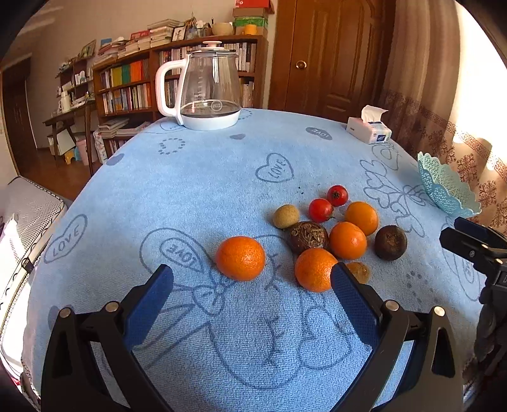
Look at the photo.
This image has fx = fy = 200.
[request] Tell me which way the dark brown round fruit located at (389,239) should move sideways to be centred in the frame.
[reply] Left
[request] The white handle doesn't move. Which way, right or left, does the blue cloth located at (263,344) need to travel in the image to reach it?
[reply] Left
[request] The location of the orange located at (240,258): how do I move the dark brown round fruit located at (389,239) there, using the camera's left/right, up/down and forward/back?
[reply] Left: 16.3 cm, then down: 0.1 cm, then back: 3.7 cm
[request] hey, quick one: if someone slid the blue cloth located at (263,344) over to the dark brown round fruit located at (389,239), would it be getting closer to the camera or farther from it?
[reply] Farther
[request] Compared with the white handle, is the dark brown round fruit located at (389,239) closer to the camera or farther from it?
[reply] Closer
